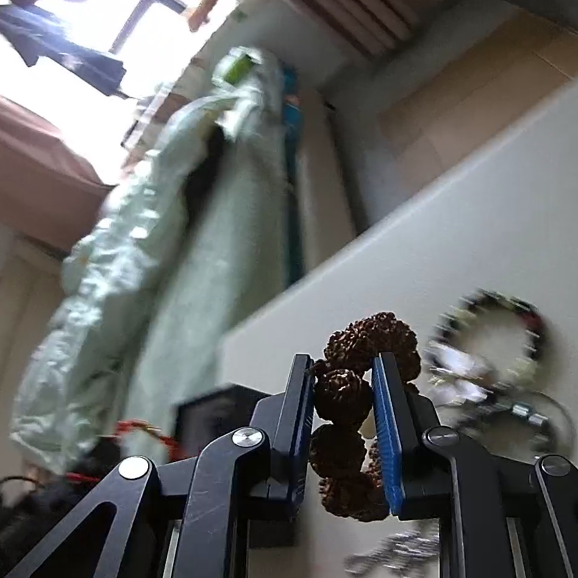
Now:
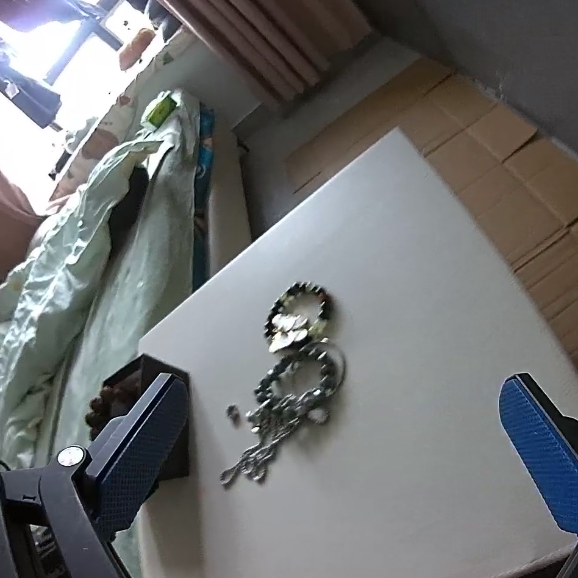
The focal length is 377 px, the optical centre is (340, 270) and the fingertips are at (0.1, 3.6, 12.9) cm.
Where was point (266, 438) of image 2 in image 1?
[426, 527]
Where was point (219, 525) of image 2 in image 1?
out of view
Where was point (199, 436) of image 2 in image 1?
[314, 497]
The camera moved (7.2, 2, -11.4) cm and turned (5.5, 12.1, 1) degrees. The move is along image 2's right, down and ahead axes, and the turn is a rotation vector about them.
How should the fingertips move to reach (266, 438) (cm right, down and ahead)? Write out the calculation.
Match in image 1: (426, 527)
Lens distortion: too large to triangulate
Depth ~ 26.7 cm
Right of the camera ~ -5.7 cm
Down from the camera ~ 12.9 cm
Offset = (right, down, depth) - fingertips = (-5.7, 12.9, 26.7) - (0.1, 3.6, 12.9) = (-5.8, 9.3, 13.8) cm
Between the fingers? no
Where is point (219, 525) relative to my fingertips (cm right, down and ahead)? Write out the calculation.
Match in image 1: out of view, so can't triangulate
Depth ~ 24.5 cm
Right of the camera ~ -9.9 cm
Down from the camera ~ 20.9 cm
Offset = (right, down, depth) - fingertips = (-9.9, 20.9, 24.5) - (0.1, 3.6, 12.9) = (-10.0, 17.3, 11.6) cm
Between the fingers? no
